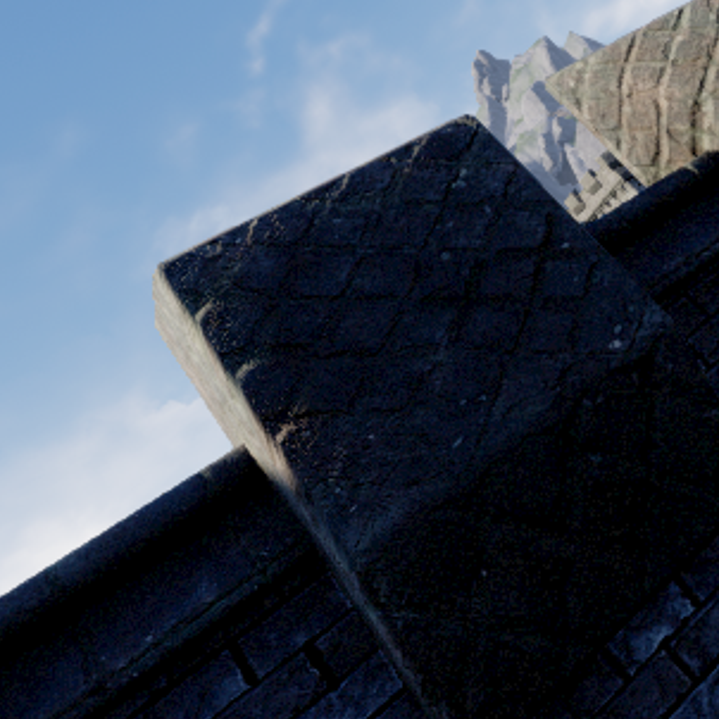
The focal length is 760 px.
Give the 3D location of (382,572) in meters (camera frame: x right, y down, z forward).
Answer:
(0.09, 0.58, 2.26)

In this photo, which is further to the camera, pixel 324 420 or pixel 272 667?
pixel 272 667

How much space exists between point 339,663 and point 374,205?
152cm

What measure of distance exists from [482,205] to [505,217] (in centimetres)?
10

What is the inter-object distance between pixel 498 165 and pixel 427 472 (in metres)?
1.23

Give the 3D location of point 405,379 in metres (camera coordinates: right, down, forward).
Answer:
(0.16, 0.05, 2.46)

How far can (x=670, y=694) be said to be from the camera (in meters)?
2.55

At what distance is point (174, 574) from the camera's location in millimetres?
2788

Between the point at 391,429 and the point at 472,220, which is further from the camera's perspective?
the point at 472,220

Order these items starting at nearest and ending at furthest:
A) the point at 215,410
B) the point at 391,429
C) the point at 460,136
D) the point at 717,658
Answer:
the point at 391,429, the point at 717,658, the point at 460,136, the point at 215,410

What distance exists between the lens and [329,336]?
253 cm

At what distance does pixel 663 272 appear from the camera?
3.13 meters

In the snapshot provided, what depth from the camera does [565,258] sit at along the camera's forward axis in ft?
8.70

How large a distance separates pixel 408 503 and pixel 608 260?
1.13 meters

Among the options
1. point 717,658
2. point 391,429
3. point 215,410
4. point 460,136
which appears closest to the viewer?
point 391,429

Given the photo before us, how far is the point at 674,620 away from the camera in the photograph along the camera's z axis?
264 cm

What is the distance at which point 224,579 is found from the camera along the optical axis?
2.68m

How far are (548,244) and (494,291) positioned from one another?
11.8 inches

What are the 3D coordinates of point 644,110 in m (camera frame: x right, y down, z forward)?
(1.52, -1.34, 3.76)

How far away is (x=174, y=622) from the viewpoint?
262cm

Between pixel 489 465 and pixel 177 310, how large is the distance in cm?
112

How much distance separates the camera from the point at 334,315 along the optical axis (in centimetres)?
256
